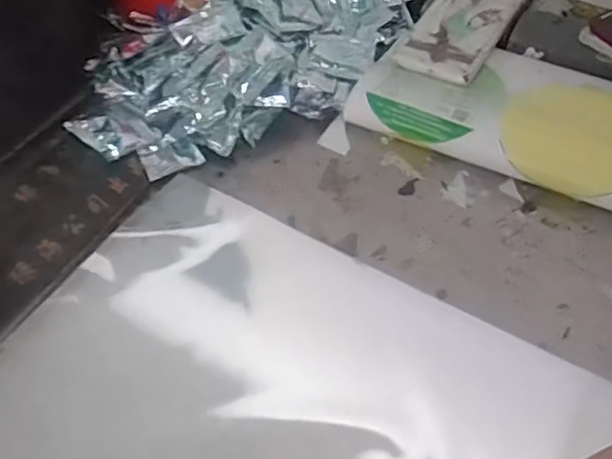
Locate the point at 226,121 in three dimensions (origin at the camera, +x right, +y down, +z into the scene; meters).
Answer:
(-0.088, -0.122, 0.692)

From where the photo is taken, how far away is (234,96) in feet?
2.283

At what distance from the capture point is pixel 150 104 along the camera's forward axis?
0.709 meters

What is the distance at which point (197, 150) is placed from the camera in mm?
698

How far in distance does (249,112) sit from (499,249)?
0.325 meters

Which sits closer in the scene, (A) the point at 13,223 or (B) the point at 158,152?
(A) the point at 13,223

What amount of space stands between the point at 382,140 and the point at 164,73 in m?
0.264

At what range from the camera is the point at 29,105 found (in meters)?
0.685

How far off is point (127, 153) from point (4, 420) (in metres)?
0.277

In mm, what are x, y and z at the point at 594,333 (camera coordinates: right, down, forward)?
(259, 92, 544)

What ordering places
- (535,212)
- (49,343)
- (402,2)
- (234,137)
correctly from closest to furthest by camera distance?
(49,343)
(535,212)
(234,137)
(402,2)

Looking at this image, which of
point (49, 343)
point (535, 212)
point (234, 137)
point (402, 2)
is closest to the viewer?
point (49, 343)

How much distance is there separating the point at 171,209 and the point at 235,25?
237 millimetres

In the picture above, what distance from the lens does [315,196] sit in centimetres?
66.6

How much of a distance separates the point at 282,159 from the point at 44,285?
10.41 inches

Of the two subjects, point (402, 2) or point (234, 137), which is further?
point (402, 2)

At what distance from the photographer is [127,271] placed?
60.9 cm

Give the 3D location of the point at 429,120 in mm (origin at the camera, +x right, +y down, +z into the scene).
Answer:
(136, -121, 662)

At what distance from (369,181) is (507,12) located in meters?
0.305

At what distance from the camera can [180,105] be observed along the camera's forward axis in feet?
2.292

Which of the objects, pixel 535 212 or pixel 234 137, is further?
pixel 234 137

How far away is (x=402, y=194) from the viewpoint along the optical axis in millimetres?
660

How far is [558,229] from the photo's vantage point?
2.025 ft
